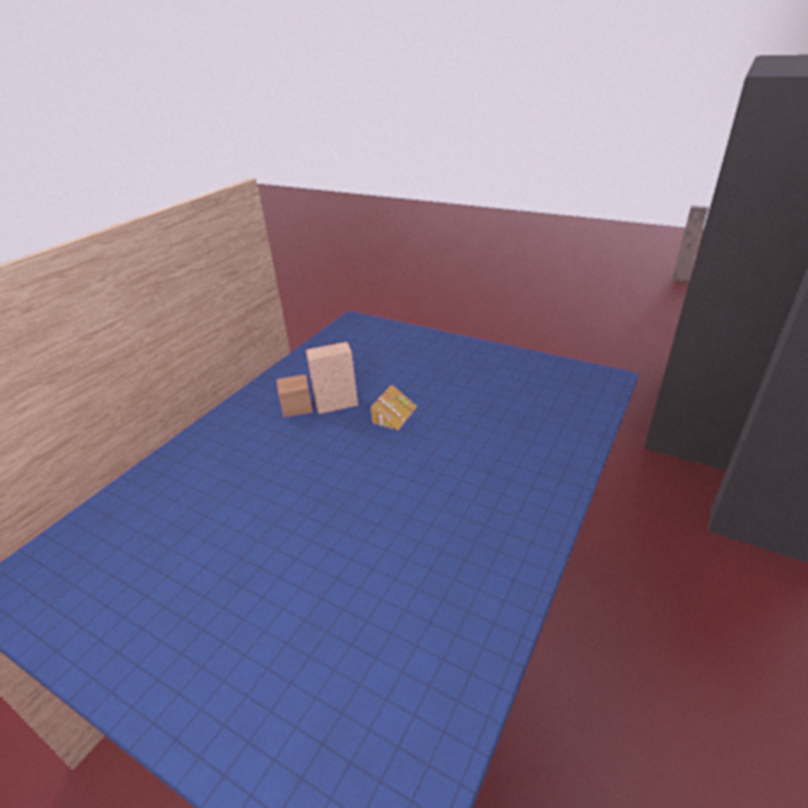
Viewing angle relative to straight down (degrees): 54
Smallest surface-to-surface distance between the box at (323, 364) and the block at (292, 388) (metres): 0.010
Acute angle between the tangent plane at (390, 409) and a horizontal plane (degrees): 35
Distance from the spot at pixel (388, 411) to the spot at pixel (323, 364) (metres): 0.164
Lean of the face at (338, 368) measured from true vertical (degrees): 0
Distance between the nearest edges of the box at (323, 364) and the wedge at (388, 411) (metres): 0.061
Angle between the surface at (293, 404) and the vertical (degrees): 0
